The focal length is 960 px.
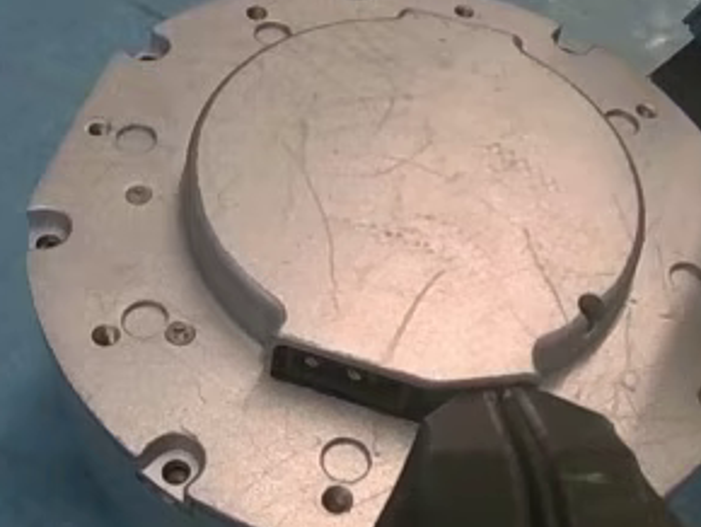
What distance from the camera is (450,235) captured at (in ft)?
0.370

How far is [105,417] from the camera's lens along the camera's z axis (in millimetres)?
101

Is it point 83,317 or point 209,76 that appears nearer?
point 83,317

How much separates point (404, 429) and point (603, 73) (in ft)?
0.223

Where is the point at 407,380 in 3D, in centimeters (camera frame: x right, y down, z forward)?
(0.6, 1.3, 10.1)

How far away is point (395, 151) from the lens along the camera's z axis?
0.395ft

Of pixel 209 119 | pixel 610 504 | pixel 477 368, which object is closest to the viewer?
pixel 610 504

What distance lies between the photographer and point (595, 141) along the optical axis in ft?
0.413

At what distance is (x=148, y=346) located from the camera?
0.108m

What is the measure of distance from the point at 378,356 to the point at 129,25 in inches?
5.89

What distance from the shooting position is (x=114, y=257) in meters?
0.115

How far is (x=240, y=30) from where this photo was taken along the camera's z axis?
0.142 metres

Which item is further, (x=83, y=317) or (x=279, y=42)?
(x=279, y=42)

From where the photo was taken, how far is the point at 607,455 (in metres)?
0.076

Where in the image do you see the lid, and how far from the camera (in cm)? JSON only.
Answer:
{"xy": [395, 209], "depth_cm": 11.4}

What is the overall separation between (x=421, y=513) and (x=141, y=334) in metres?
0.050

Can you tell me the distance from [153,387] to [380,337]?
1.00 inches

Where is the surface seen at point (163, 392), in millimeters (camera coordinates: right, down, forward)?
(-20, 14, 104)
